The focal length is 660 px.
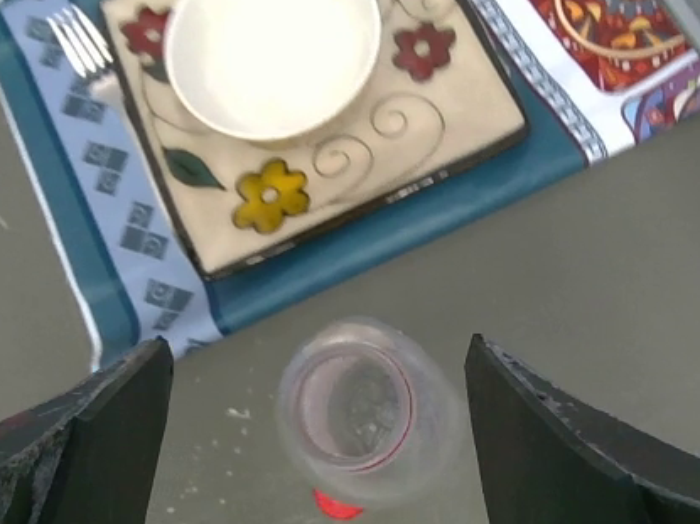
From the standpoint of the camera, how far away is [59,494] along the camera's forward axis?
86 millimetres

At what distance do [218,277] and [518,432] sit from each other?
0.290 m

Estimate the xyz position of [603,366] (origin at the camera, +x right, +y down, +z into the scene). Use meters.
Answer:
(0.139, 0.057, 0.365)

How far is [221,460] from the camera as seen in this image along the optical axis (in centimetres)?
37.6

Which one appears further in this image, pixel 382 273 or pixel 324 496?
pixel 382 273

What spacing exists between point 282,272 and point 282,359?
0.051m

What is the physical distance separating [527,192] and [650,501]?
331 mm

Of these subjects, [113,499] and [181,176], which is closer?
[113,499]

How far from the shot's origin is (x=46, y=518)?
0.270ft

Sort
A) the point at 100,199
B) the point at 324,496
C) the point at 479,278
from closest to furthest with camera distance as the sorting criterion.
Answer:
1. the point at 324,496
2. the point at 479,278
3. the point at 100,199

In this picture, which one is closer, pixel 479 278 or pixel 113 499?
pixel 113 499

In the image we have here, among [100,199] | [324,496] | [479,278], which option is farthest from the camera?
[100,199]

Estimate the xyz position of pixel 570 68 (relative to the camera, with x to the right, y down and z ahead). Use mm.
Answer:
(132, -116, 398)

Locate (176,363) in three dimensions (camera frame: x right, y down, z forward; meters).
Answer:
(-0.104, 0.060, 0.391)

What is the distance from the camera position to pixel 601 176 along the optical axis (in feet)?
1.273

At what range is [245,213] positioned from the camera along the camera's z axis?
1.281 ft

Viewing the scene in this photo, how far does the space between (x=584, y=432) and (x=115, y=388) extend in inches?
2.92

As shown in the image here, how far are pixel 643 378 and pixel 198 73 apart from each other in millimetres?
294

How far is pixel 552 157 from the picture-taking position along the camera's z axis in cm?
38.2

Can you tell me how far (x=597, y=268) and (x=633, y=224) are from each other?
0.108ft

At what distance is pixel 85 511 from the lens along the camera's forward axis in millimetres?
95

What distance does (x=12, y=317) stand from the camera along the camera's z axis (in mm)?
410

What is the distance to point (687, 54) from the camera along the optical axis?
385 mm
